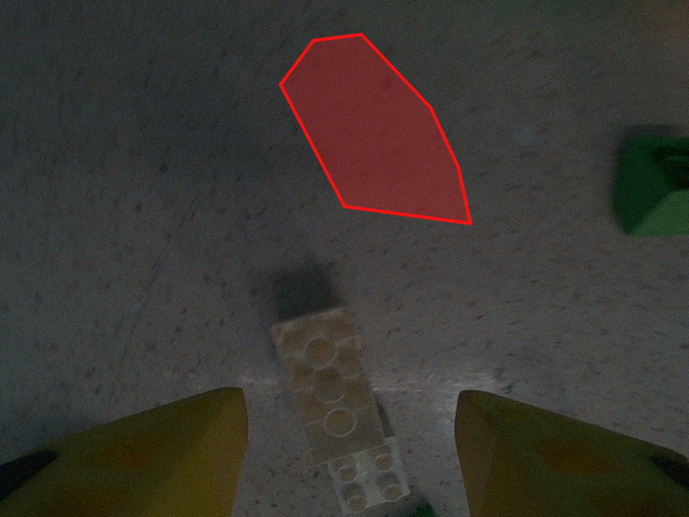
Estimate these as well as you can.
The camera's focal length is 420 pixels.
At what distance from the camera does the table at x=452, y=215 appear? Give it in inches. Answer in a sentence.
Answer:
From the lens, the table at x=452, y=215 is about 7.1 in away.
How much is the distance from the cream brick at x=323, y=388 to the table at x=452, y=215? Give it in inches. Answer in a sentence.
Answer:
The straight-line distance between the cream brick at x=323, y=388 and the table at x=452, y=215 is 3.5 in.
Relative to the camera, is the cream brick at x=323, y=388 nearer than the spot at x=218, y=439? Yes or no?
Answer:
no
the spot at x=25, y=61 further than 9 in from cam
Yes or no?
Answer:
no
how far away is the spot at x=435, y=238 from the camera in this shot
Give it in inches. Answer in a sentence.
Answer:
The image puts the spot at x=435, y=238 at a depth of 7.2 in.
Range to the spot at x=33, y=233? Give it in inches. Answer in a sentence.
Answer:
Relative to the camera, the spot at x=33, y=233 sits at a depth of 6.4 in.
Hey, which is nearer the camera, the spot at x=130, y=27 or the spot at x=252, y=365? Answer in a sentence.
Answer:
Between the spot at x=130, y=27 and the spot at x=252, y=365, the one more in the foreground is the spot at x=130, y=27.
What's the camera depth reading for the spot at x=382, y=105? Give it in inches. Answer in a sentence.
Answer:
The depth of the spot at x=382, y=105 is 6.6 in.
